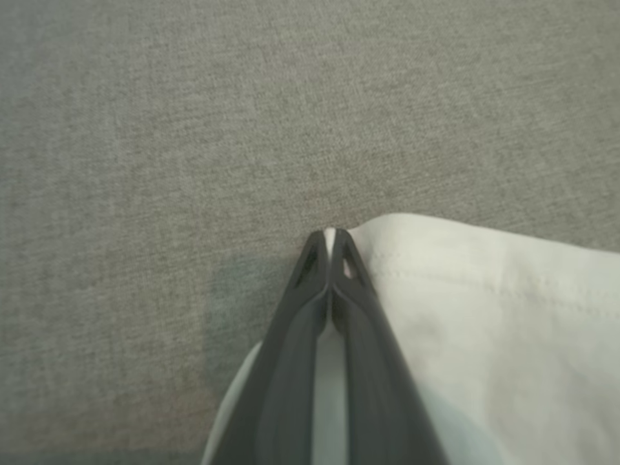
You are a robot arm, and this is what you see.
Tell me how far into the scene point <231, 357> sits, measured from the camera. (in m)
Roughly 0.082 m
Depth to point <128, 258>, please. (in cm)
Roughly 8.7 cm
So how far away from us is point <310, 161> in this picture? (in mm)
Roughly 95 mm
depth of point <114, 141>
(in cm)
Roughly 9.5 cm
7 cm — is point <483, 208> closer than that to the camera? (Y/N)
N
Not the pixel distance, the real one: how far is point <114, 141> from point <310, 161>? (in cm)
Roughly 6.0 cm
